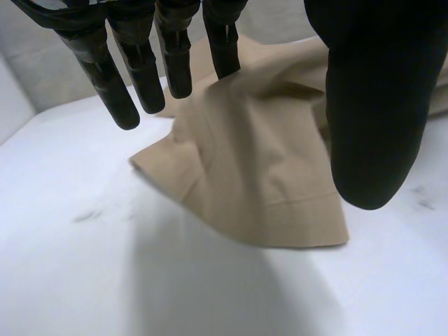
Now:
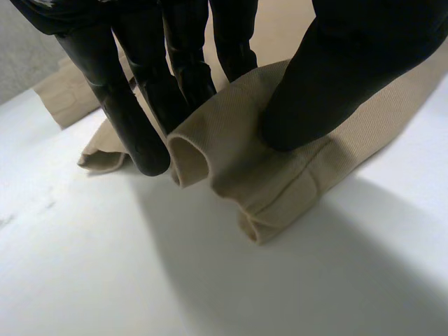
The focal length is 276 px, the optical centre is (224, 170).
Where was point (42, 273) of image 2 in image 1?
[116, 275]
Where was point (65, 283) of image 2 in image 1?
[133, 292]
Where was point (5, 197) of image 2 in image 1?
[95, 191]
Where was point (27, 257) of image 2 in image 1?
[107, 256]
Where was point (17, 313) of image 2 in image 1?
[94, 300]
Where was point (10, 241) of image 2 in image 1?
[96, 236]
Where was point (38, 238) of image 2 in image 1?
[118, 243]
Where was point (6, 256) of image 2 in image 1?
[91, 247]
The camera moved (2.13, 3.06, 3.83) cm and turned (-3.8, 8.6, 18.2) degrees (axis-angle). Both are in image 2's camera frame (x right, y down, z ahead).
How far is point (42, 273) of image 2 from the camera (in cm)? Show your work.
In image 1: (116, 275)
Lens distortion: small
Without the rotation = (116, 275) rotated by (3.8, -8.6, -18.2) degrees = (107, 296)
Parallax in x = 107 - 42 = 65 px
Pixels from centre = 107 - 224 = -117 px
Depth = (focal length * move right - pixels from centre * move ahead) / parallax = (276 * 2.13 - (-117) * 3.83) / 65 = (587.88 - (-448.11)) / 65 = 1035.99 / 65 = 15.9 cm
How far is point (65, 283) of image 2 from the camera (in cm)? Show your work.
In image 1: (133, 292)
Lens distortion: small
Without the rotation = (133, 292) rotated by (3.8, -8.6, -18.2) degrees = (131, 306)
Parallax in x = 131 - 65 = 66 px
Pixels from centre = 131 - 224 = -93 px
Depth = (focal length * move right - pixels from centre * move ahead) / parallax = (276 * 2.13 - (-93) * 3.83) / 66 = (587.88 - (-356.19)) / 66 = 944.07 / 66 = 14.3 cm
